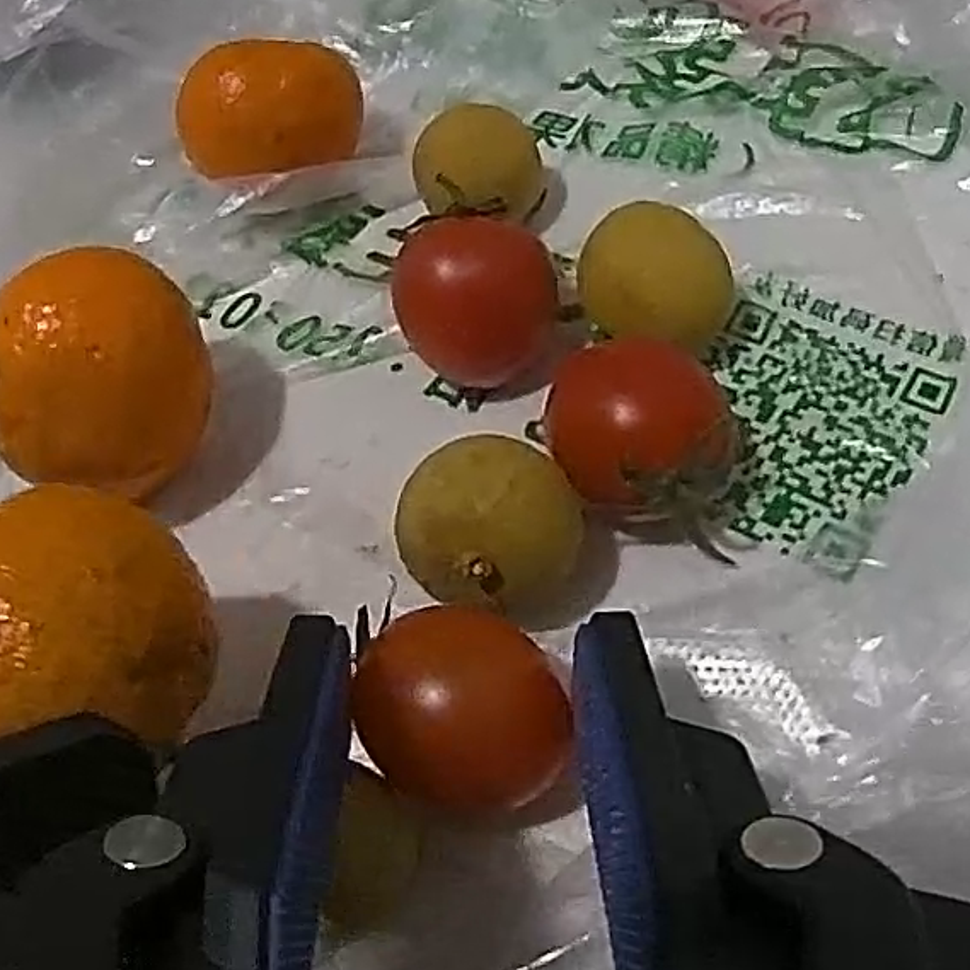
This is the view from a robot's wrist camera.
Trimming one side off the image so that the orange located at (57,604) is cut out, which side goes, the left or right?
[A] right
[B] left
B
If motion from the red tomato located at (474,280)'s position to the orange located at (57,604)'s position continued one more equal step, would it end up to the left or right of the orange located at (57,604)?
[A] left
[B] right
A
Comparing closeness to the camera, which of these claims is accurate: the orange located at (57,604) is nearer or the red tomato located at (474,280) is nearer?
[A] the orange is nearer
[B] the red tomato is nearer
A
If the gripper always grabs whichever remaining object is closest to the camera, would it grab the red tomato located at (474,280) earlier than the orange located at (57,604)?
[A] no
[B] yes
A
